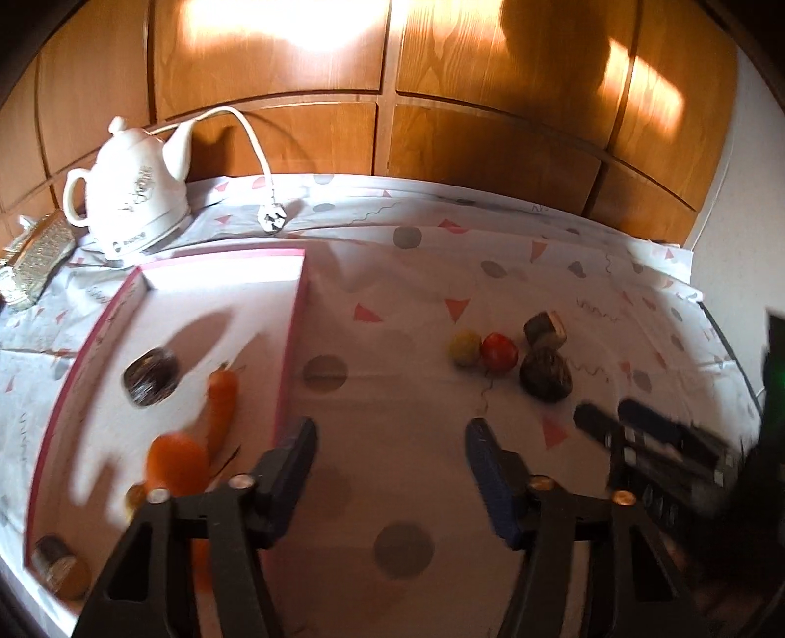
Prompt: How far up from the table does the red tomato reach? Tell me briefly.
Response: It stands 1.9 centimeters high.

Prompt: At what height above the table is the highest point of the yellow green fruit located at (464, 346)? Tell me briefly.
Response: Its top is 1.9 centimeters up.

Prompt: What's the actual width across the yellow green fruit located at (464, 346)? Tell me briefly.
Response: About 2.2 centimeters, judging by the image.

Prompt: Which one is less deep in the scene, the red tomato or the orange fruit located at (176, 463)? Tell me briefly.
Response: That's the orange fruit.

